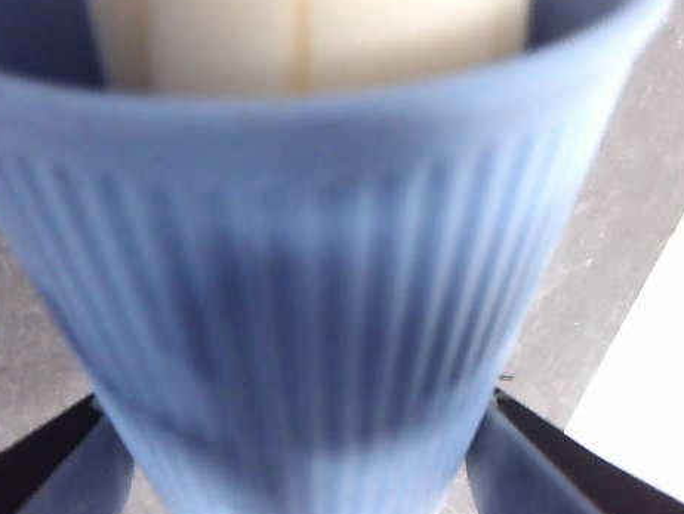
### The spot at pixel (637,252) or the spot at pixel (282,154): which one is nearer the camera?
the spot at pixel (282,154)

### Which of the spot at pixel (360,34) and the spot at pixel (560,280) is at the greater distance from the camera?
the spot at pixel (560,280)

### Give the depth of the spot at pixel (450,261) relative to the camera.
65 mm

